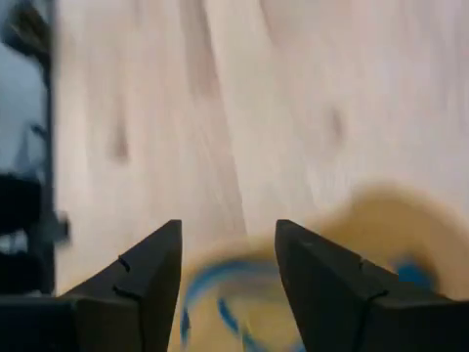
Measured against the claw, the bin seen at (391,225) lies right.
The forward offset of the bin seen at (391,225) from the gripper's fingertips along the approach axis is 6.1 cm.
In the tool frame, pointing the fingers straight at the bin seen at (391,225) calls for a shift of 9.9 cm to the right and 3.2 cm down.
